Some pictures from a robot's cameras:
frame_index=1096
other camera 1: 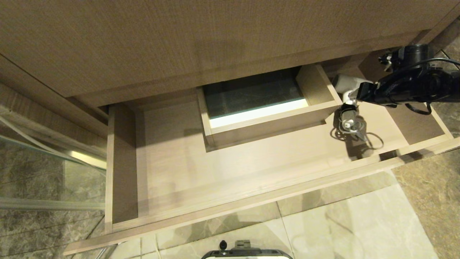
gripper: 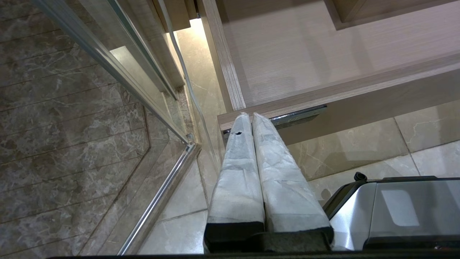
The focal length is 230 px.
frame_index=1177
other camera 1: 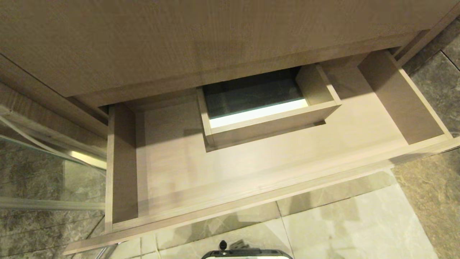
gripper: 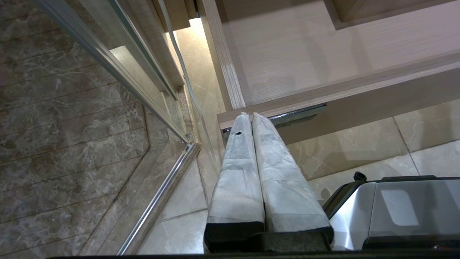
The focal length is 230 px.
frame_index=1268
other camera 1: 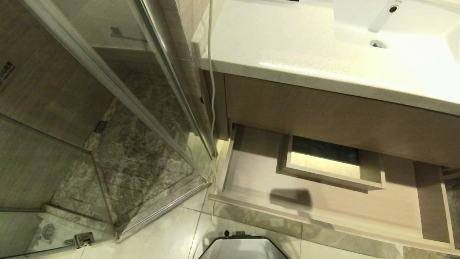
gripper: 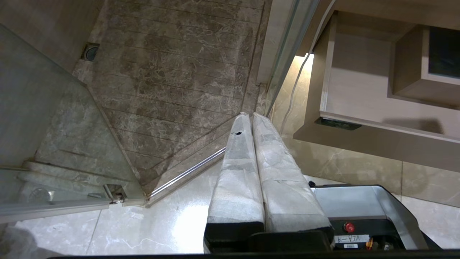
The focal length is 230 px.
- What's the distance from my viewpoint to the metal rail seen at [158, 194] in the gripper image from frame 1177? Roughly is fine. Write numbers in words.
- Five hundred sixty-one millimetres
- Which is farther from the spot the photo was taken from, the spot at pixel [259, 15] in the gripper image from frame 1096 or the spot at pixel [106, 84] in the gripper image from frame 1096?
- The spot at pixel [106, 84] in the gripper image from frame 1096
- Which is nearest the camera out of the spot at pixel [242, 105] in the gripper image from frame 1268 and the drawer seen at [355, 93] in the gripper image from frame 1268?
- The drawer seen at [355, 93] in the gripper image from frame 1268
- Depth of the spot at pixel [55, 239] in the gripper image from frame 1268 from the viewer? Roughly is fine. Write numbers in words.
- Eight hundred nine millimetres
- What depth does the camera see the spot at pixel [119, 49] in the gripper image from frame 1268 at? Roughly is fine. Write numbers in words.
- Nine hundred ninety-eight millimetres
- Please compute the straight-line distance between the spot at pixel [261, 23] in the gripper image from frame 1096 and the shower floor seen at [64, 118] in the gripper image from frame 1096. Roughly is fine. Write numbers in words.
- Five hundred sixty-four millimetres
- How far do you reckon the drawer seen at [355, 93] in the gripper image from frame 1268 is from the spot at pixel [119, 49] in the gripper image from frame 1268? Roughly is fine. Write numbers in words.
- Nine hundred thirty-eight millimetres
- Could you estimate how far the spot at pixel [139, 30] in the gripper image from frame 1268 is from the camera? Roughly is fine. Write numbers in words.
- One thousand twenty-seven millimetres
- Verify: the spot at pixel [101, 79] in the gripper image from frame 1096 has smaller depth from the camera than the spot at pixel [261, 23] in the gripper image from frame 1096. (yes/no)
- No
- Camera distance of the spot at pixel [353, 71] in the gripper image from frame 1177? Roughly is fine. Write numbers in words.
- Four hundred six millimetres
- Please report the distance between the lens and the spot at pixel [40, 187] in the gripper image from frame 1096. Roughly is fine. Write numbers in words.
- Five hundred eighty millimetres
